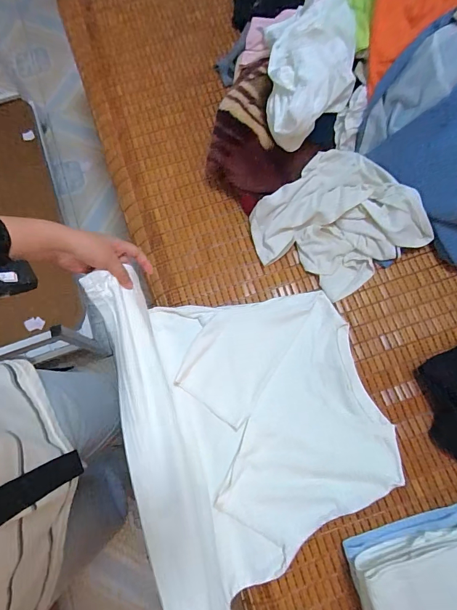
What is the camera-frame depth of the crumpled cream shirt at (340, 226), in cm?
73.4
